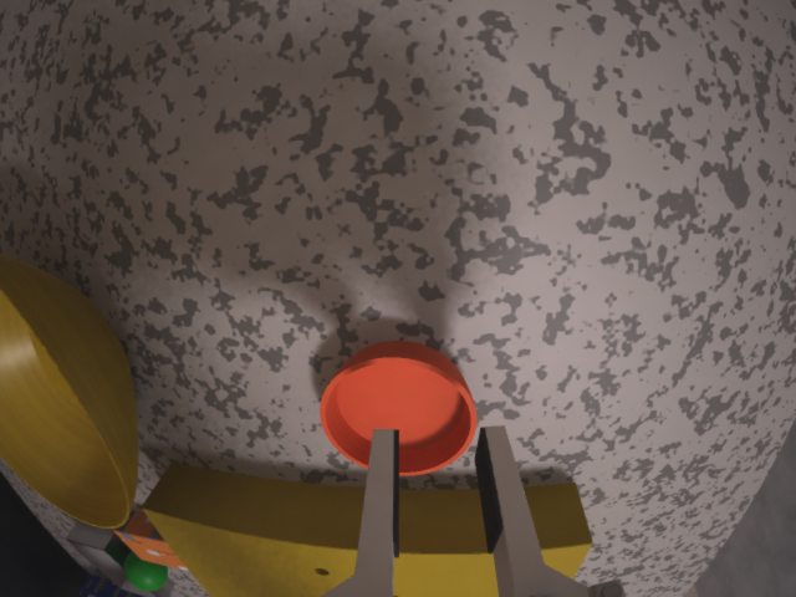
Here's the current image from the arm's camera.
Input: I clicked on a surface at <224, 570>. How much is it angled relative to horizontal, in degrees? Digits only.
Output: 0
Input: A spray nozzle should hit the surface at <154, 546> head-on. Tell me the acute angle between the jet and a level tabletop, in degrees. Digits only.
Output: 89
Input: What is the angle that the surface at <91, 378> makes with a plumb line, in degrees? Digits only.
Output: 22
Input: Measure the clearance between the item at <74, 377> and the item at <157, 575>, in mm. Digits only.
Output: 126
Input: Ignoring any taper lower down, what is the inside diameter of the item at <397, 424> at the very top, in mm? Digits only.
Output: 54
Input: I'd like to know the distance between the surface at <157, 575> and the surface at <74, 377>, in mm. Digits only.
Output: 255
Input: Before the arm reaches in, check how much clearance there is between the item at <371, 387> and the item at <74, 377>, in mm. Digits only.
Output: 80
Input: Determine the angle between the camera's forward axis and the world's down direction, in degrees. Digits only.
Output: 24
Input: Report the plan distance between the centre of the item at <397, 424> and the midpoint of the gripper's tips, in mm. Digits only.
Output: 22
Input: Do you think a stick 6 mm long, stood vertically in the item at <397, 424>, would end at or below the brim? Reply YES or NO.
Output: YES
